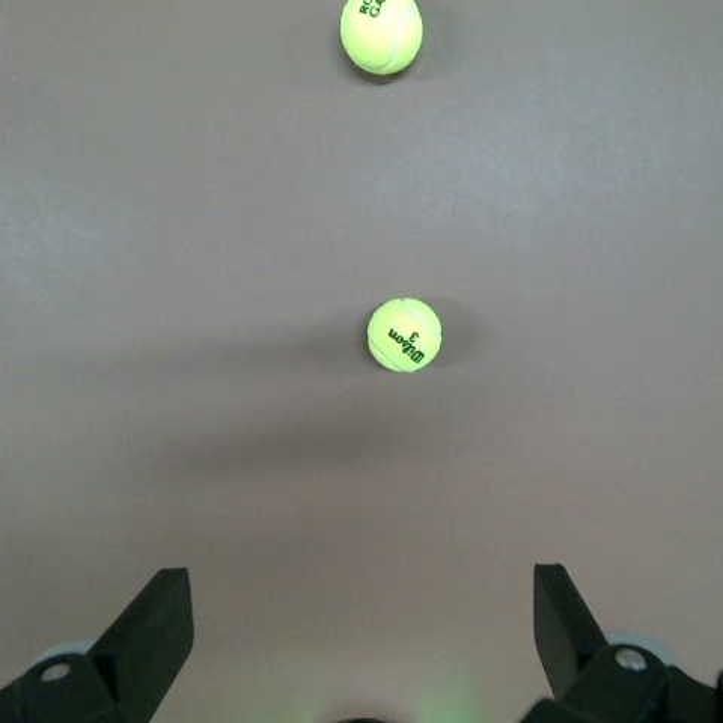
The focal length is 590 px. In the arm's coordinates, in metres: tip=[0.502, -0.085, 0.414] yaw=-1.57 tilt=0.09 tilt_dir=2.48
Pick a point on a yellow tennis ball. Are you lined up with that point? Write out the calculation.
Yellow tennis ball: pixel (383, 30)
Spot straight below the gripper: (408, 353)
Offset right in the picture ≈ -0.017 m
Offset up in the picture ≈ 0.264 m
Picture right, in the arm's axes = (cos(yaw), sin(yaw)) = (cos(-1.57), sin(-1.57)) = (0.001, -1.000)
Picture up, in the arm's axes = (-sin(yaw), cos(yaw)) = (1.000, 0.001)
Move = offset right × picture right + offset up × picture up = -0.017 × (0.001, -1.000) + 0.264 × (1.000, 0.001) = (0.264, 0.017) m
Goal = tip + move = (0.502, -0.085) + (0.264, 0.017) = (0.766, -0.068) m
Distance to move = √(0.264² + 0.017²) = 0.265 m
Lined up (within 0.02 m)? 0.265 ≥ 0.02, so no
